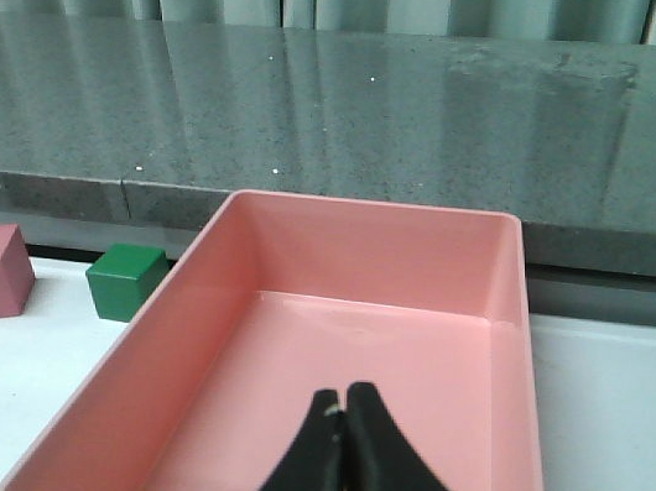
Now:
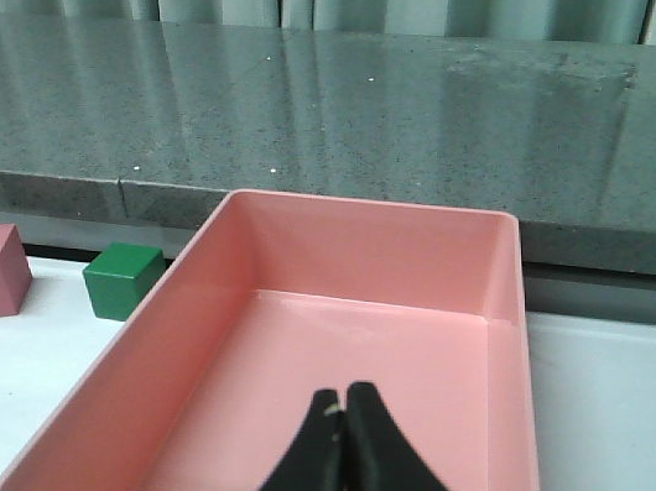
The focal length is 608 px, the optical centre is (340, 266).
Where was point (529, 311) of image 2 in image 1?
[532, 312]
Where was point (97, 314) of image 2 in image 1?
[100, 315]
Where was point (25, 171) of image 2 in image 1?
[27, 171]
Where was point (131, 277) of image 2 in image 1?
[134, 278]
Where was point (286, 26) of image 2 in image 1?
[288, 26]
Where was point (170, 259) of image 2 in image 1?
[173, 260]
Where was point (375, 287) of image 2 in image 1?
[377, 288]
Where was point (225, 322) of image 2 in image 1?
[228, 322]
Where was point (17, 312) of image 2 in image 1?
[21, 312]
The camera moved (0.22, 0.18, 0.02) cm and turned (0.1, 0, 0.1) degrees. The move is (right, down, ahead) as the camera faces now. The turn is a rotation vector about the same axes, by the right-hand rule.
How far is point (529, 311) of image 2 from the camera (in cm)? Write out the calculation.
Same point in image 1: (532, 312)
Lens distortion: small
With the camera's turn undone = (532, 312) rotated by (-0.1, 0, -0.1) degrees = (532, 313)
Disparity in x = 532 - 529 = 3 px, too small to triangulate
Depth ≈ 55.6 cm
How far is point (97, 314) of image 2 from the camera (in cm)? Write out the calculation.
Same point in image 1: (100, 315)
Lens distortion: small
With the camera's turn undone = (100, 315) rotated by (-0.1, 0, -0.1) degrees = (100, 316)
Disparity in x = 100 - 97 = 3 px, too small to triangulate
Depth ≈ 53.1 cm
